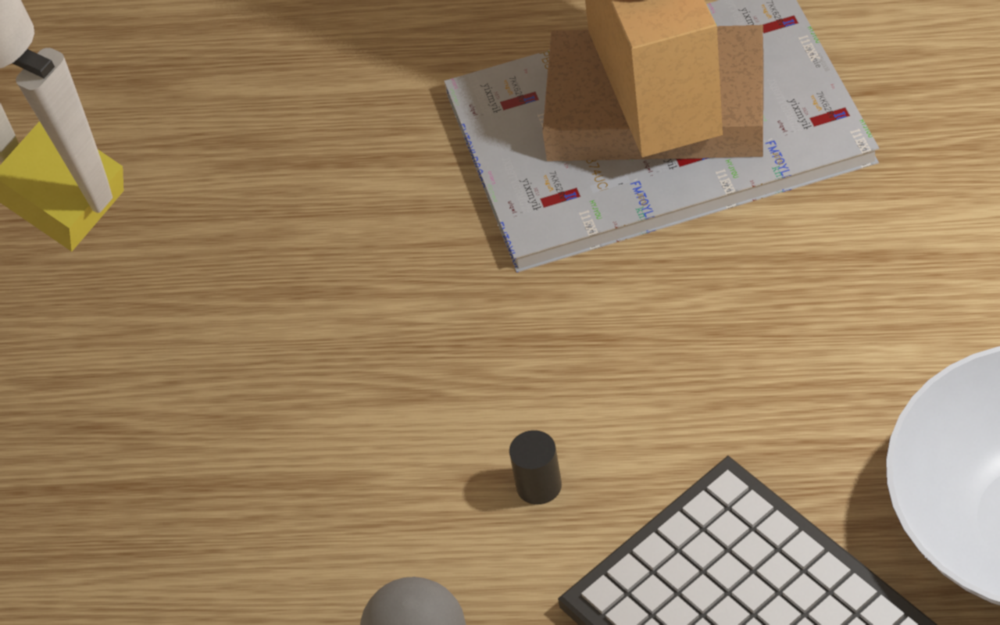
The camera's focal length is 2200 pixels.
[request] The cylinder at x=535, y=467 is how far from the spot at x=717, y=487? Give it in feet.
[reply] 0.3 ft
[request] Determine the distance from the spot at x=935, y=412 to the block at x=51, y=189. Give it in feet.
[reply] 1.6 ft
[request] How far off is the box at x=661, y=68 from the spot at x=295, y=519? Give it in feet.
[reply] 1.1 ft
